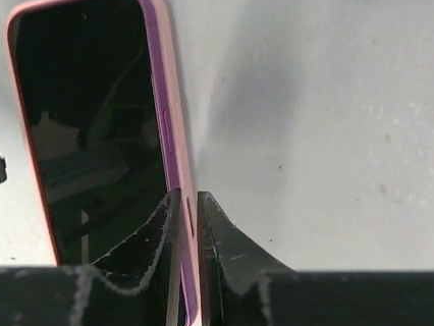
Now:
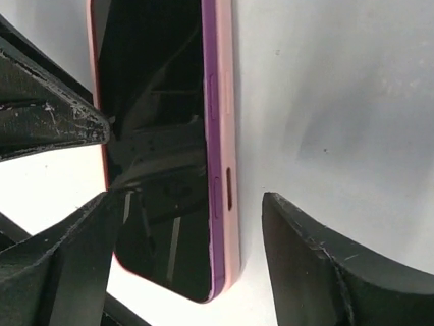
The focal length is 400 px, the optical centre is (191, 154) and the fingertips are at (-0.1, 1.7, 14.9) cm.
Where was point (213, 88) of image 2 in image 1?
[167, 122]
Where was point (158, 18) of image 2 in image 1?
[95, 53]
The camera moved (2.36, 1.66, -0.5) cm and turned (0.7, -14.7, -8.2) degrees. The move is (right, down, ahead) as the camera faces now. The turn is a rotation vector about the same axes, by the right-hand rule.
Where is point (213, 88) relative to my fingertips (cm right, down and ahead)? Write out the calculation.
Match in image 1: (167, 122)
Lens distortion: small
Without the rotation = (167, 122) rotated by (-0.7, 14.7, 8.2) degrees = (275, 131)
Parallax in x = 275 - 213 = 62 px
Pixels from centre = 275 - 191 = 84 px
Depth = (focal length × move right - pixels from centre × move ahead) / parallax = (400 × 2.36 - 84 × (-0.5)) / 62 = (944 - (-42)) / 62 = 986 / 62 = 15.9 cm
Right of the camera = (x - centre x) × depth / focal length = (213 - 191) × 15.9 / 400 = 0.9 cm
Down from the camera = (y - centre y) × depth / focal length = (88 - 154) × 15.9 / 400 = -2.6 cm
Offset = (right, down, depth) - fingertips = (0.9, -2.6, 15.9) - (-0.1, 1.7, 14.9) = (1.0, -4.3, 1.0) cm
Between the fingers? no
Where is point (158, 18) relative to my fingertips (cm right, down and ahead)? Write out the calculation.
Match in image 1: (95, 53)
Lens distortion: small
Without the rotation = (95, 53) rotated by (-0.7, 14.7, 8.2) degrees = (214, 55)
Parallax in x = 214 - 158 = 56 px
Pixels from centre = 214 - 191 = 23 px
Depth = (focal length × move right - pixels from centre × move ahead) / parallax = (400 × 2.36 - 23 × (-0.5)) / 56 = (944 - (-11.5)) / 56 = 955.5 / 56 = 17.1 cm
Right of the camera = (x - centre x) × depth / focal length = (158 - 191) × 17.1 / 400 = -1.4 cm
Down from the camera = (y - centre y) × depth / focal length = (18 - 154) × 17.1 / 400 = -5.8 cm
Offset = (right, down, depth) - fingertips = (-1.4, -5.8, 17.1) - (-0.1, 1.7, 14.9) = (-1.3, -7.5, 2.2) cm
Between the fingers? no
